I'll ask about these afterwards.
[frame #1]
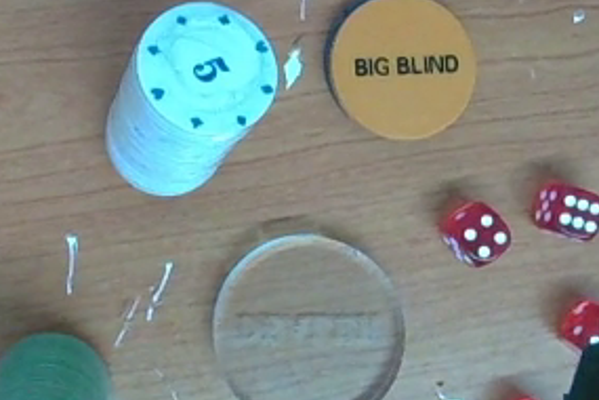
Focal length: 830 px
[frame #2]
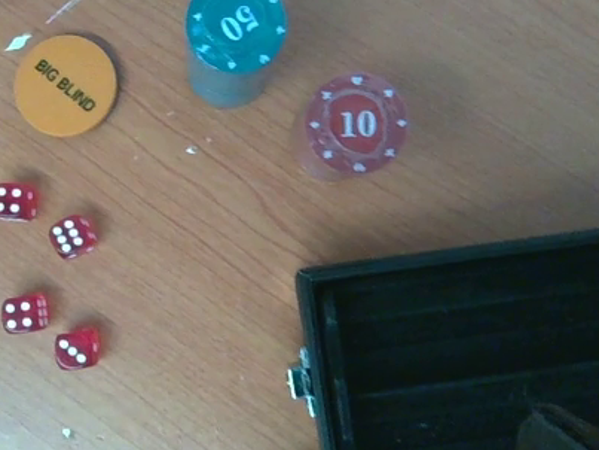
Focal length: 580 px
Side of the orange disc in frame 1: right.
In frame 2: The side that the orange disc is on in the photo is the left.
